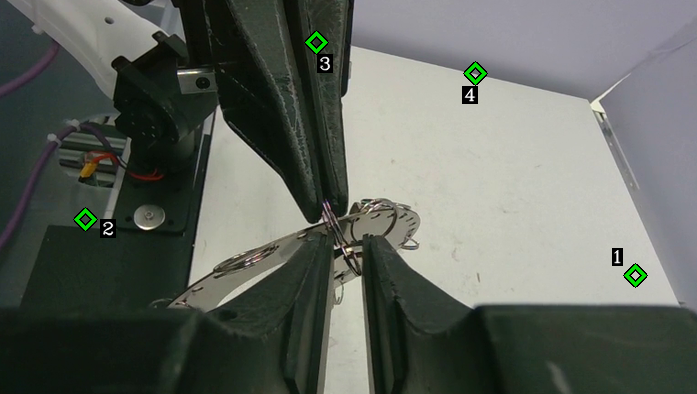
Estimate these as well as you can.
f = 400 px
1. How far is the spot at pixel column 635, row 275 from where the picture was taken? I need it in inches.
Approximately 23.6 inches
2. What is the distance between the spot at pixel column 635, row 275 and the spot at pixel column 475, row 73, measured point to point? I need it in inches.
Approximately 16.9 inches
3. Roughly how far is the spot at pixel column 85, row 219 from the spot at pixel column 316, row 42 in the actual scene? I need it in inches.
Approximately 14.9 inches
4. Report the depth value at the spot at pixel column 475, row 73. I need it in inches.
Approximately 29.1 inches
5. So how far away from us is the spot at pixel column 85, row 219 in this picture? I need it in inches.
Approximately 15.9 inches
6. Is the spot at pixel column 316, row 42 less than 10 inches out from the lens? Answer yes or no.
Yes
